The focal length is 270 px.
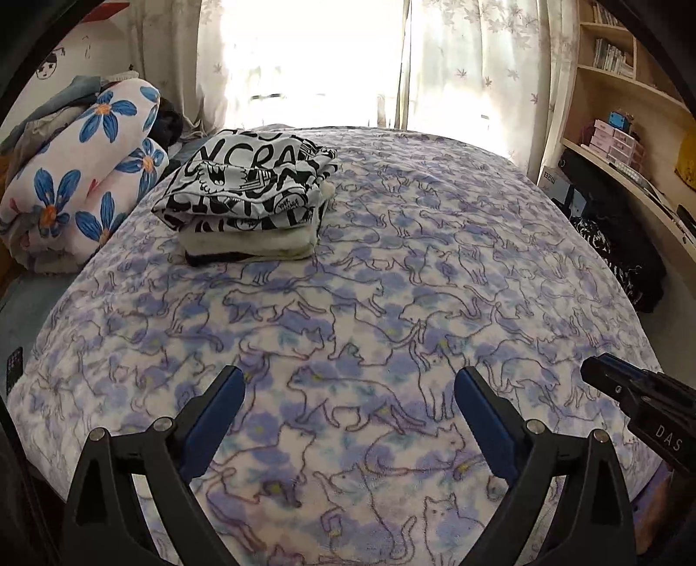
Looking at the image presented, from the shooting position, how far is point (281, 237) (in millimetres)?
439

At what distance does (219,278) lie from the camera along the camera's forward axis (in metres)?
0.427

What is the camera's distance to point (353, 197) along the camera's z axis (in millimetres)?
623

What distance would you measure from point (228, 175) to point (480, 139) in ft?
4.428

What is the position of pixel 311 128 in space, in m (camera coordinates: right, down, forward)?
(-0.169, -0.810, 1.109)

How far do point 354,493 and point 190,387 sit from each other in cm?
23.7

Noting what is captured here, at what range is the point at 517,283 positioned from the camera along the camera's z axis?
17.56 inches

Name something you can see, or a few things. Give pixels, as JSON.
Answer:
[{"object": "dark garment", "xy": [618, 257]}]

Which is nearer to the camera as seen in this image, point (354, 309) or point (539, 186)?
point (354, 309)

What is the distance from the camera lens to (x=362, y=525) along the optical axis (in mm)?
194

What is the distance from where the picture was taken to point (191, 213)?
1.262 ft

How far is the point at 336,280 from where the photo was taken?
0.426m

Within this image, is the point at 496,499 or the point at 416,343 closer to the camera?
the point at 496,499

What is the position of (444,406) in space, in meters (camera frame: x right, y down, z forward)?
(0.117, 0.132, 0.287)

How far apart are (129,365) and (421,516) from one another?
0.428m

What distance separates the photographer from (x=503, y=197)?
69.2 centimetres

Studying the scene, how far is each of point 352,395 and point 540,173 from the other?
5.077 ft

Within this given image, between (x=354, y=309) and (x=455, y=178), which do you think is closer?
(x=354, y=309)
